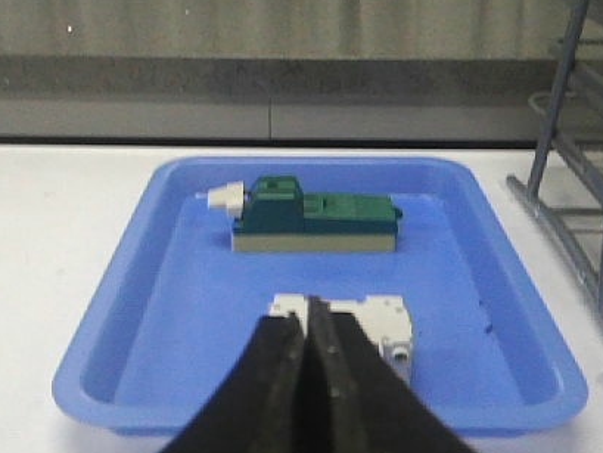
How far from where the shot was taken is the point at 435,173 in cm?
61.2

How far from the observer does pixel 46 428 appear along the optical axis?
1.238 feet

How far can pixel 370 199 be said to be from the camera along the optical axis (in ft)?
1.790

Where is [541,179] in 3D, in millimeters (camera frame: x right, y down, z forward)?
(215, -42, 645)

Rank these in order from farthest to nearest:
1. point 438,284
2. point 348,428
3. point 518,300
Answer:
point 438,284, point 518,300, point 348,428

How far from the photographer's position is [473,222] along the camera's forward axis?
0.529 metres

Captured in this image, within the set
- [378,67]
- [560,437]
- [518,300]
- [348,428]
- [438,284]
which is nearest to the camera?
[348,428]

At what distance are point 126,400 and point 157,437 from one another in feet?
0.116

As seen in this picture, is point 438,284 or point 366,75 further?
point 366,75

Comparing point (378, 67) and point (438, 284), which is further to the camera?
point (378, 67)

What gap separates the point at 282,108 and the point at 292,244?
22.9 cm

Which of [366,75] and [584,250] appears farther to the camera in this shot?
[366,75]

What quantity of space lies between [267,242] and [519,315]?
0.187 meters

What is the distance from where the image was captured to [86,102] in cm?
71.5

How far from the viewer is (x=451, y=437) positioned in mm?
81

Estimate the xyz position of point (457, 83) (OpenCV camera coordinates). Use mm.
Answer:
(151, -138, 692)

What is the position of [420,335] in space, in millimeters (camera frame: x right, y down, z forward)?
(72, 66, 441)

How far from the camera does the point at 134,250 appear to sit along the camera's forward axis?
48.3 centimetres

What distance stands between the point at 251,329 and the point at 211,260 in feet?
0.298

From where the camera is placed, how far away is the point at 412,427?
3.25 inches

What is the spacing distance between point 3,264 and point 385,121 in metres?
0.380

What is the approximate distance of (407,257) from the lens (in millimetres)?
527

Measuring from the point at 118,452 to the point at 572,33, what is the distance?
394 mm
